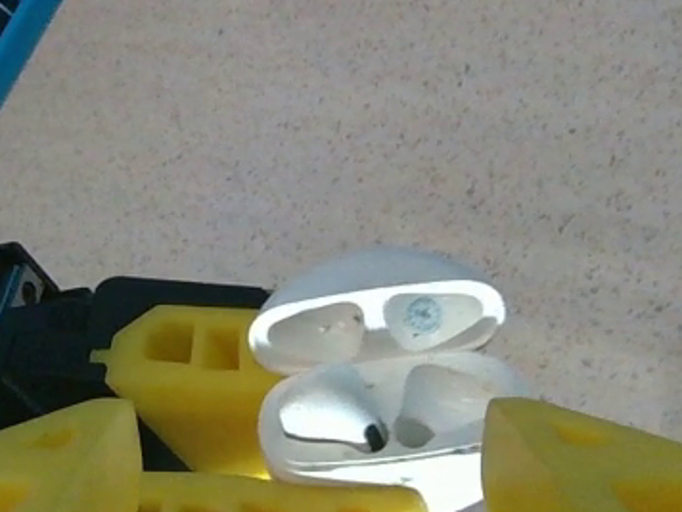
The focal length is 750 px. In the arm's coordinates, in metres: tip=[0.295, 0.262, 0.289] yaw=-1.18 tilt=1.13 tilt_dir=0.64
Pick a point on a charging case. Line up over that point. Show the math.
Charging case: at (374, 336)
Where the gripper would land: (444, 506)
Offset right in the picture ≈ -0.007 m
Offset up in the picture ≈ 0.029 m
Picture right, in the arm's axes = (cos(yaw), sin(yaw)) = (cos(-1.18), sin(-1.18)) = (0.381, -0.925)
Picture up, in the arm's axes = (-sin(yaw), cos(yaw)) = (0.925, 0.381)
Move = offset right × picture right + offset up × picture up = -0.007 × (0.381, -0.925) + 0.029 × (0.925, 0.381) = (0.024, 0.018) m
New position = tip + move = (0.295, 0.262) + (0.024, 0.018) = (0.319, 0.280) m
Distance to move = √(0.024² + 0.018²) = 0.030 m
Already lined up (within 0.02 m)? 0.030 ≥ 0.02, so no
